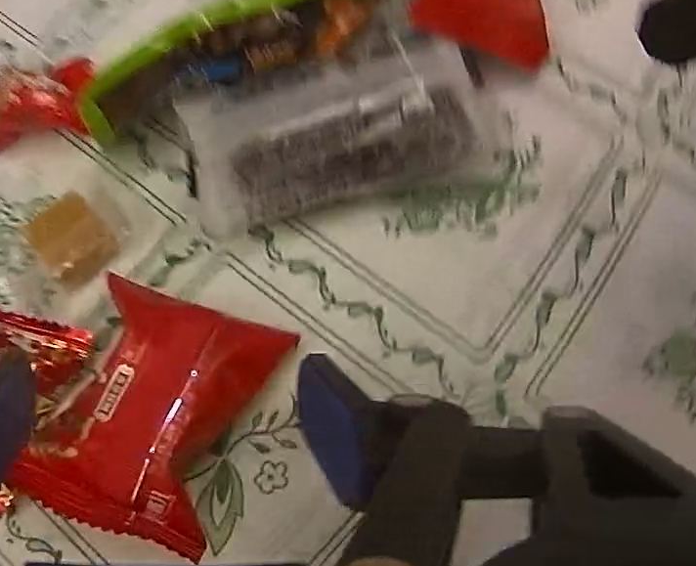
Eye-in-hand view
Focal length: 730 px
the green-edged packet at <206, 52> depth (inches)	7
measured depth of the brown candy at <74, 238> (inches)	7
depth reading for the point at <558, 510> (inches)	3
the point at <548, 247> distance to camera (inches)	8
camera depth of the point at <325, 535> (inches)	7
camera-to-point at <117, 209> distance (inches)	8
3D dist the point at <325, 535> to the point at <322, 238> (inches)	3
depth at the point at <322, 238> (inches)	8
